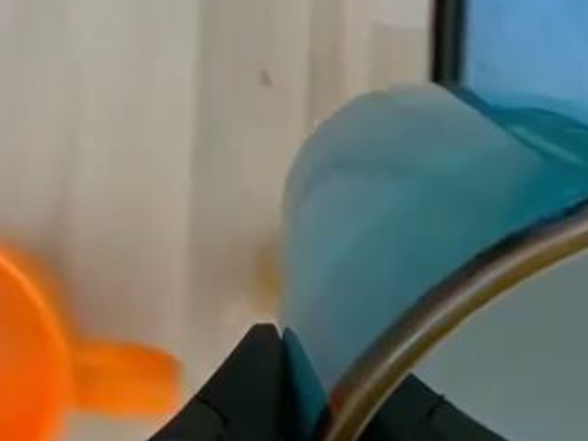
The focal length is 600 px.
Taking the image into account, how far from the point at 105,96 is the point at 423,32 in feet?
0.946

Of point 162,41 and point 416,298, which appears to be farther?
point 162,41

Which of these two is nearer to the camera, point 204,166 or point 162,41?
point 162,41

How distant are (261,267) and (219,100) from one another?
4.59 inches

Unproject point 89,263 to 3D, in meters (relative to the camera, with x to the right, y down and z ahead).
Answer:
(-0.084, 0.018, 0.236)

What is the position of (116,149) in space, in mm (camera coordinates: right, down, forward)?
(-74, -29, 243)

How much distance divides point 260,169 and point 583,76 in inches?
11.16

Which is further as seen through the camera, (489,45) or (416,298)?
(489,45)

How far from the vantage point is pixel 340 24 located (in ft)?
1.424

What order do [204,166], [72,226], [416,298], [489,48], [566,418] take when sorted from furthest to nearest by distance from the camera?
[489,48] > [204,166] > [72,226] > [566,418] > [416,298]

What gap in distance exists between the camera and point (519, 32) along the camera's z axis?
482mm

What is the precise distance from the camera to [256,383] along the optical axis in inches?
3.06

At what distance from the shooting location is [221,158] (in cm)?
40.1

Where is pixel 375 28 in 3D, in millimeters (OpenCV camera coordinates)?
(58, -138, 443)

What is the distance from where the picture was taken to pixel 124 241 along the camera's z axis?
0.241 m

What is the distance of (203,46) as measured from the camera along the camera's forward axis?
0.400 m

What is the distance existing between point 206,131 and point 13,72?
0.575 ft

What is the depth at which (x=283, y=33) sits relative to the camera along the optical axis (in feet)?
1.375

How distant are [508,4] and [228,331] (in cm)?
33.0

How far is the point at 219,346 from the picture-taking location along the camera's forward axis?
1.297ft

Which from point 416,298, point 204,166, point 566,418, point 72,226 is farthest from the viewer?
point 204,166

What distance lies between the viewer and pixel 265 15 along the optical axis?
0.415 meters
